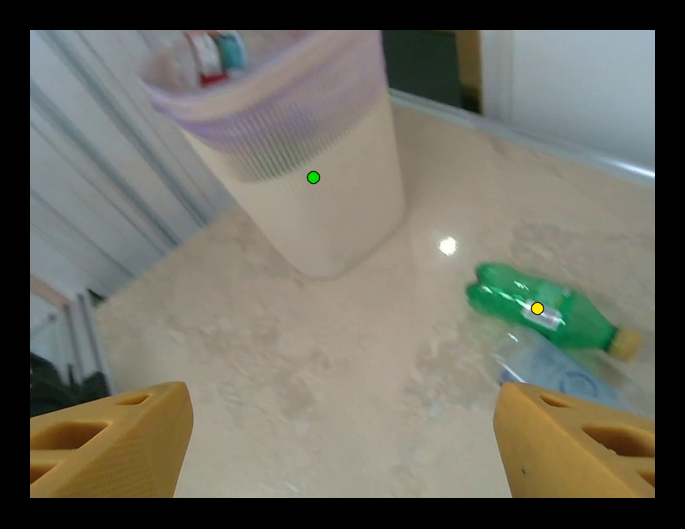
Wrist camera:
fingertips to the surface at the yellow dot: 34.3 cm
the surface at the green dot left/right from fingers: Left: 3.5 cm
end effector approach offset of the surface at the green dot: 34.5 cm
